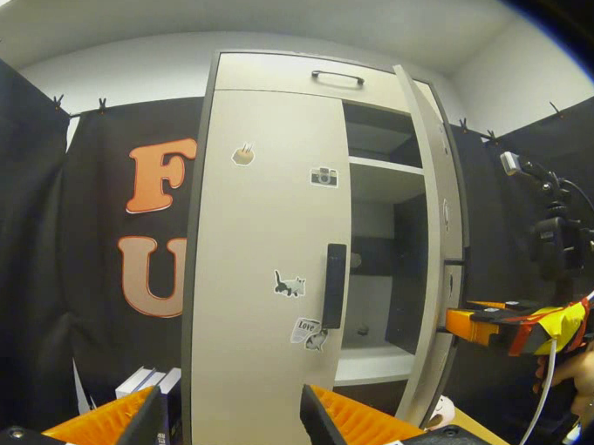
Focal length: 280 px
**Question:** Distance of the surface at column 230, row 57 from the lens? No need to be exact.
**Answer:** About 53 cm

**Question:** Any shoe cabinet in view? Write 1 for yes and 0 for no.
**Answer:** 1

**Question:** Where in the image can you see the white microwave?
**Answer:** No white microwave in view, so I can't say.

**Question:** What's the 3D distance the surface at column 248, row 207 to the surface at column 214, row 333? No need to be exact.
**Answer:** About 25 cm

